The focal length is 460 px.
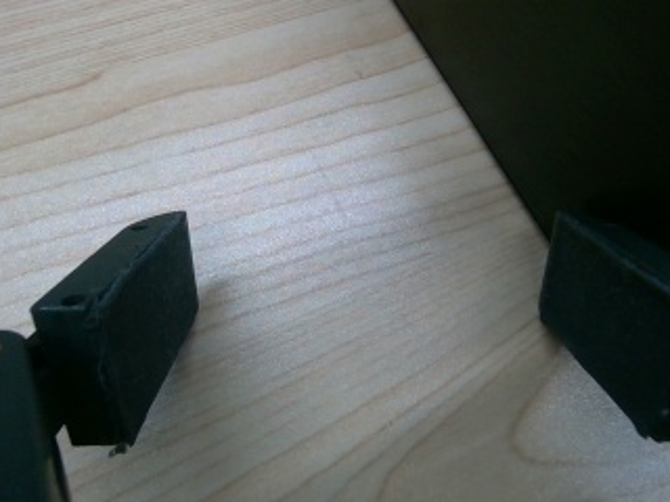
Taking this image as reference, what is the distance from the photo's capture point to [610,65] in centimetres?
7.5

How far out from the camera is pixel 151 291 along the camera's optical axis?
7.5 cm

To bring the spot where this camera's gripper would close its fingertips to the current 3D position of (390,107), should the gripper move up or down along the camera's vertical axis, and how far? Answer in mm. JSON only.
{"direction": "up", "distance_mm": 42}

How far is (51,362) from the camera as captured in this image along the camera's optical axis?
2.48 inches

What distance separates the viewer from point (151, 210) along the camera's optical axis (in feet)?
0.365

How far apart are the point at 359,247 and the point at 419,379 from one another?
0.107ft

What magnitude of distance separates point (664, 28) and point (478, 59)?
0.048 metres

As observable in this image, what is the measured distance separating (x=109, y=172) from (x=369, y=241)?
6.8 cm

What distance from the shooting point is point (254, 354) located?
97mm

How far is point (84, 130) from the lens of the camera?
4.77 inches

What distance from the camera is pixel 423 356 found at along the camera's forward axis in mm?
97

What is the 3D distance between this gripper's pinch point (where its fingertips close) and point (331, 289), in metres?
0.016

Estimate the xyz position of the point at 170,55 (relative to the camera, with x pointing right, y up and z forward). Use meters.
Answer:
(-0.048, 0.057, 0.133)

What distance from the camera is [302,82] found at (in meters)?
0.129

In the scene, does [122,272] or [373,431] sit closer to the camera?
[122,272]

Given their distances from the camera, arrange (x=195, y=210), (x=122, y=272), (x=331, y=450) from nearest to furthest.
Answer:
(x=122, y=272)
(x=331, y=450)
(x=195, y=210)

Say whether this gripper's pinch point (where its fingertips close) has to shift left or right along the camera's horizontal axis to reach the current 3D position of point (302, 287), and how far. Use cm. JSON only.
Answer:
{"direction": "left", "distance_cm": 1.8}

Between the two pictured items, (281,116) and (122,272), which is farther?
(281,116)

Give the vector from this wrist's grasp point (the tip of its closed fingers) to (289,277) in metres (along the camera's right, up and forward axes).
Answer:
(-0.021, -0.004, -0.007)

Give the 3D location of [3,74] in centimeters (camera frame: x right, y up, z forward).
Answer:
(-9.5, 5.0, 12.9)

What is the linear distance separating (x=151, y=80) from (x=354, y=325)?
0.090m

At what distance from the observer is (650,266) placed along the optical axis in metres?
0.064

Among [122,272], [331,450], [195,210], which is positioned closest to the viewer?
[122,272]

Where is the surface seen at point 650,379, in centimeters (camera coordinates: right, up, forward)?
(4.5, -1.8, 6.4)

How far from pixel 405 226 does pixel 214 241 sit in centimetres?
4.6

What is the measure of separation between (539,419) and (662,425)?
0.031 m
